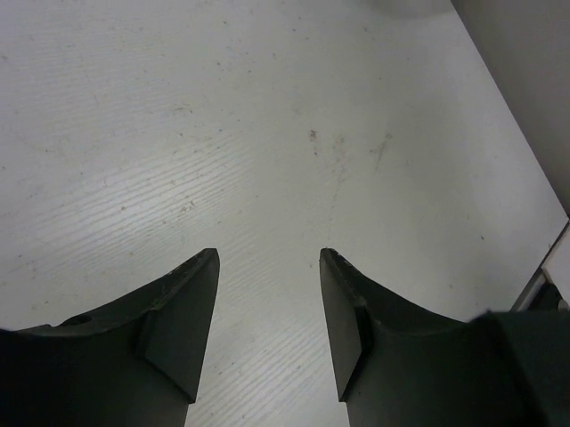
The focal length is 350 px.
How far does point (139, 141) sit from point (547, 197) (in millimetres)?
561

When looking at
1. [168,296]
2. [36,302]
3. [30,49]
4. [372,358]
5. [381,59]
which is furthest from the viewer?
[381,59]

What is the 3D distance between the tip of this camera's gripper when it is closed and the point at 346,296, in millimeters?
61

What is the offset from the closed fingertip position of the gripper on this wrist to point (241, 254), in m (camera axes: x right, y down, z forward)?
(-0.021, 0.009, 0.098)

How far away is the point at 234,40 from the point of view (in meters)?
0.292

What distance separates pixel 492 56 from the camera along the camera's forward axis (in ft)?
1.763

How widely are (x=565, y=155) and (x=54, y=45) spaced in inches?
26.12

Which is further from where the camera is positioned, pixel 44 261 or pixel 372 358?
pixel 44 261

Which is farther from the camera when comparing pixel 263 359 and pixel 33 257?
pixel 263 359

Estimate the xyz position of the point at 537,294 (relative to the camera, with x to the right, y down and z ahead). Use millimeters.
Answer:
(321, 95, 426)

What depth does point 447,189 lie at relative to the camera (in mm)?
388

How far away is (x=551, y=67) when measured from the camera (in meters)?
0.500

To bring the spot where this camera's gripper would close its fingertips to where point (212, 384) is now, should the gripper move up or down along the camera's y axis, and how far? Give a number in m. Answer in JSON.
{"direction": "down", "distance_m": 0.088}

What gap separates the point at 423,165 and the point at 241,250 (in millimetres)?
239

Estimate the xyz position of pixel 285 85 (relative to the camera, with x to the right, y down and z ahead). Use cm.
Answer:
(0.6, -11.8, 30.7)

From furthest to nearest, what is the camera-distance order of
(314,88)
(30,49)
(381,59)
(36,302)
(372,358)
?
(381,59) → (314,88) → (30,49) → (36,302) → (372,358)

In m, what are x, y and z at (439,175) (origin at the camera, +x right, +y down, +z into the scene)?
(0.180, -0.048, 0.386)

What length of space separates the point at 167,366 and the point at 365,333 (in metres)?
0.051

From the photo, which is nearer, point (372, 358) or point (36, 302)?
point (372, 358)

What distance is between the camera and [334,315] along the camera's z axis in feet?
0.375

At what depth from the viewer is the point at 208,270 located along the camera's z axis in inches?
5.41

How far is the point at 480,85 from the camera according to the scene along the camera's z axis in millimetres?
489

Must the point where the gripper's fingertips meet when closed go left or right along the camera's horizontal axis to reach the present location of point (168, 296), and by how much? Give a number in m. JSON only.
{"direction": "left", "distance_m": 0.024}

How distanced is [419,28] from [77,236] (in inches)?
18.33

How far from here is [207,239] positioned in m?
0.237

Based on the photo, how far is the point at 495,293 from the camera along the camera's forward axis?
1.265ft
